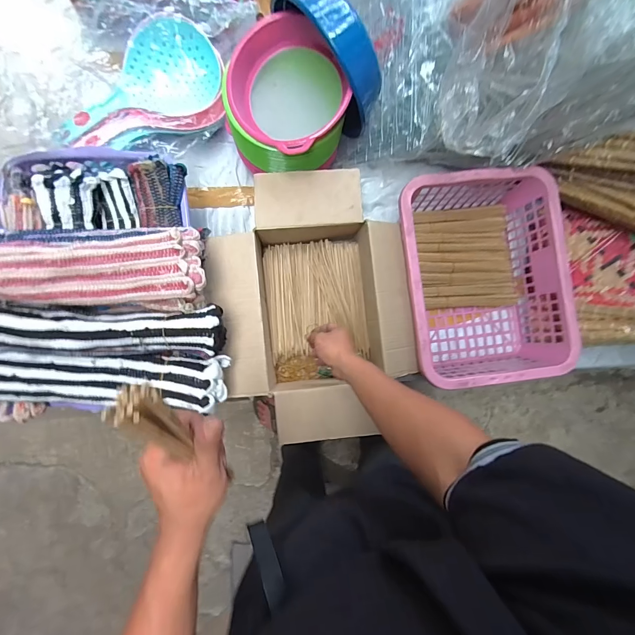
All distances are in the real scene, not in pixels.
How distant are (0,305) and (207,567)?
107.3cm

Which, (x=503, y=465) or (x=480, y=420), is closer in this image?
(x=503, y=465)

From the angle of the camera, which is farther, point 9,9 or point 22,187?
point 9,9

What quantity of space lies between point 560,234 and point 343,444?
0.874m

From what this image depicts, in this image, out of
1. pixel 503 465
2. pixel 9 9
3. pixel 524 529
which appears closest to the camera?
pixel 524 529

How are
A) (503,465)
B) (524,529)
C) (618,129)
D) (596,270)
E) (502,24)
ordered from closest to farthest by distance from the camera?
(524,529)
(503,465)
(502,24)
(618,129)
(596,270)

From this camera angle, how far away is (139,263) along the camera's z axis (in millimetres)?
495

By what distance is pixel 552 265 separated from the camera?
2.250ft

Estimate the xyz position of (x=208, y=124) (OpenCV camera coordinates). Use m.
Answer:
(-0.211, -0.371, 0.667)

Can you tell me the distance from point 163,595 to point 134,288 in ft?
1.238

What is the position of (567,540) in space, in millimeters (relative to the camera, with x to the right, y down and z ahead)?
(148, 132, 205)

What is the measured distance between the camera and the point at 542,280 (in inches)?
28.15

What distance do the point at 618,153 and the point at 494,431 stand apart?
944 mm

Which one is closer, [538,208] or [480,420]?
[538,208]

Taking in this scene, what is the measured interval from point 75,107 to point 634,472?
188.3 centimetres

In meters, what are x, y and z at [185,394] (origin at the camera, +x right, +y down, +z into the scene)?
(-0.206, 0.120, 0.542)

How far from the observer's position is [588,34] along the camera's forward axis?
1.516 feet

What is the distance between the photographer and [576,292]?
27.43 inches

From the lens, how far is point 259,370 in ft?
2.044

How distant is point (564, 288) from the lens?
0.669 metres

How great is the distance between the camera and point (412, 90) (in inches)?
24.69

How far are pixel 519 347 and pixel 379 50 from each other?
0.682 meters

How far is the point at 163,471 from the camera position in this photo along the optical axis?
0.286 m
